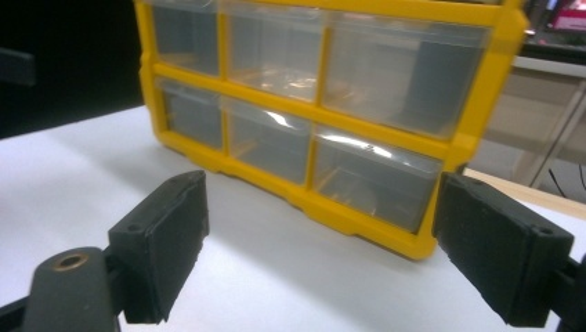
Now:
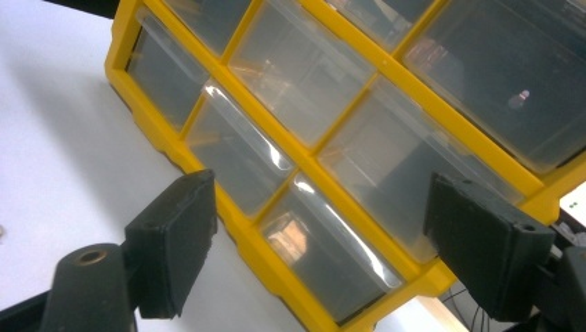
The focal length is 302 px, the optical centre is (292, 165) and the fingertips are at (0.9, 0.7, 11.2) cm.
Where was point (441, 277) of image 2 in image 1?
[466, 138]
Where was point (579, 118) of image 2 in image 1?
out of view
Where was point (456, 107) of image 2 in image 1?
out of view
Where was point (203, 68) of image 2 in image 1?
[212, 92]
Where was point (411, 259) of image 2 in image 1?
[438, 140]
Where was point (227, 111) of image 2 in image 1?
[242, 110]
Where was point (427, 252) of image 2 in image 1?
[450, 127]
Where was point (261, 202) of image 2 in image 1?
[305, 168]
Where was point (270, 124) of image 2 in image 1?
[273, 100]
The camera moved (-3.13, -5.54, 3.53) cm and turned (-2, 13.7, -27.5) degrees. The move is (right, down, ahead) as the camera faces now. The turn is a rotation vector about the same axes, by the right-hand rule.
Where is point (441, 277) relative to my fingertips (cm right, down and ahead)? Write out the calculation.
Match in image 1: (466, 138)
Lens distortion: small
Corrected for the turn = (466, 138) rotated by (2, -13.7, 27.5) degrees = (378, 190)
Parallax in y = 190 − 277 = -87 px
Pixels from centre = 190 − 165 = 25 px
Depth = (focal length × move down − pixels from centre × move ahead) / parallax = (302 × (-5.54) − 25 × 3.53) / (-87) = (-1673.08 − 88.25) / (-87) = -1761.33 / (-87) = 20.2 cm
Right of the camera = (x − centre x) × depth / focal length = (441 − 292) × 20.2 / 302 = 10.0 cm
Down from the camera = (y − centre y) × depth / focal length = (277 − 165) × 20.2 / 302 = 7.5 cm
From the fingertips = (right, down, depth) − fingertips = (10.0, 7.5, 20.2) − (0.9, 0.7, 11.2) = (9.1, 6.8, 9.0) cm
Between the fingers? no
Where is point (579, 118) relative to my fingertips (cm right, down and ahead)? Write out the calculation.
Match in image 1: out of view, so can't triangulate
Estimated depth ≈ 16.5 cm
Right of the camera ≈ 15.9 cm
Down from the camera ≈ -2.6 cm
From the fingertips = (right, down, depth) − fingertips = (15.9, -2.6, 16.5) − (0.9, 0.7, 11.2) = (15.0, -3.3, 5.3) cm
Between the fingers? no
